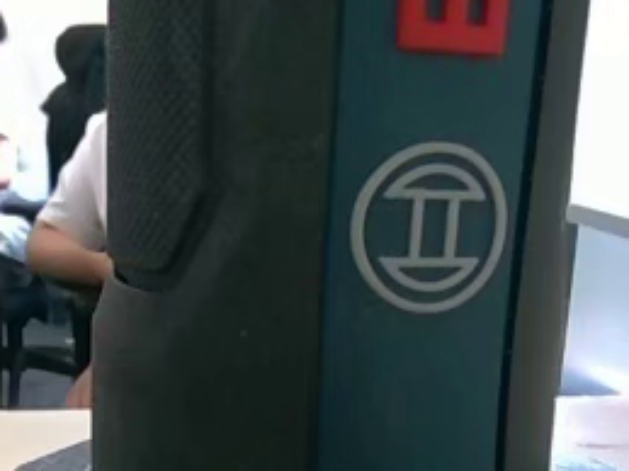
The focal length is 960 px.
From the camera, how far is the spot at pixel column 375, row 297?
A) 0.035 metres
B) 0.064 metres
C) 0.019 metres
B

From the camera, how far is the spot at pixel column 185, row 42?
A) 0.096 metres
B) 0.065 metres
B

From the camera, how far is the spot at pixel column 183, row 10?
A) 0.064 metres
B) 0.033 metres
A

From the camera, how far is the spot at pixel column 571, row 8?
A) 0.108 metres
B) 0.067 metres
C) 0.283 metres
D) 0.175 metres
B

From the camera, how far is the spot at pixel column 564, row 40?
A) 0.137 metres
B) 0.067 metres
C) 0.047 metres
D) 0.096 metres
B

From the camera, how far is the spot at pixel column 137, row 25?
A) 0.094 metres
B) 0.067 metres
B

